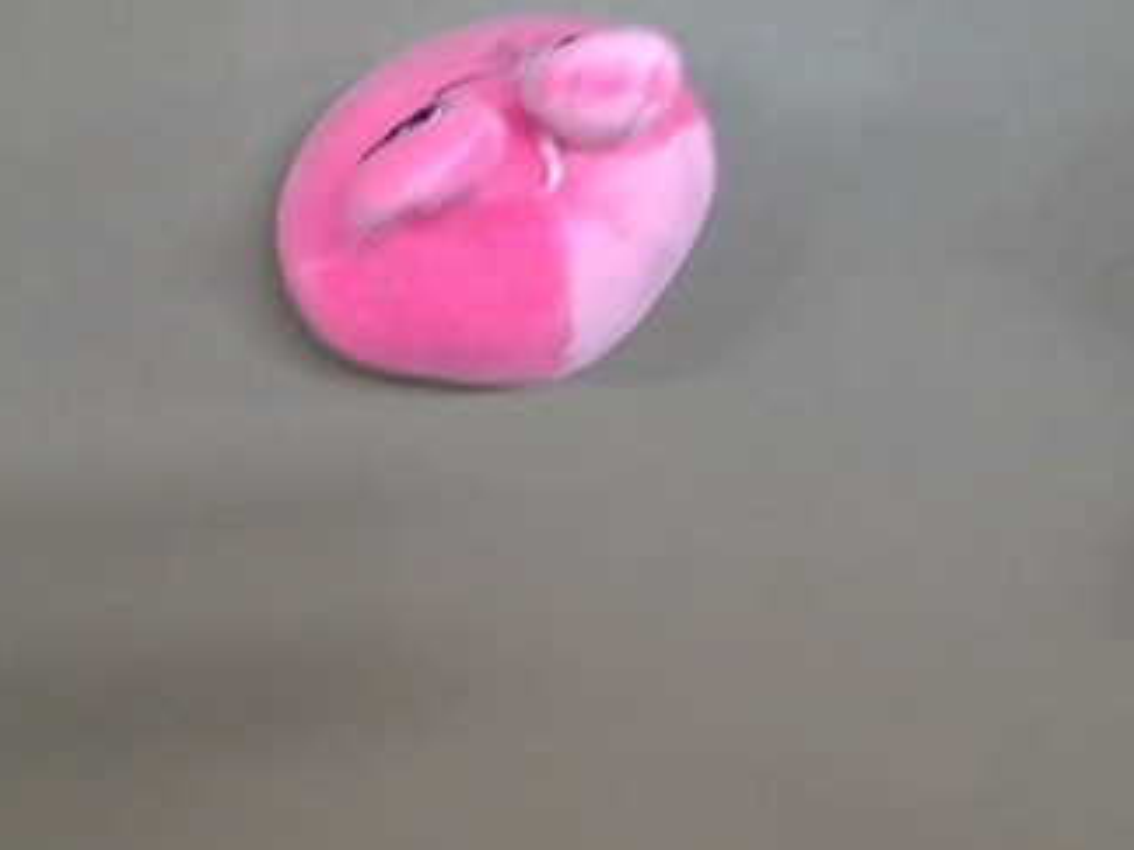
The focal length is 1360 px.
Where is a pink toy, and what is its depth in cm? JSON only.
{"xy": [498, 201], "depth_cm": 50.3}
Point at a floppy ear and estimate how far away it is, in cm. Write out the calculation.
Location: (600, 85)
Edge pixels: (523, 87), (677, 87)
Span in pixels = 677 - 523 = 154 px
Actual span: about 5.4 cm
Distance from the camera = focal length * actual span / span in pixels = 1360 * 5.4 / 154 = 47.7 cm
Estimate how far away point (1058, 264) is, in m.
0.674
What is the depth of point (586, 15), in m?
0.642
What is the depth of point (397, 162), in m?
0.466
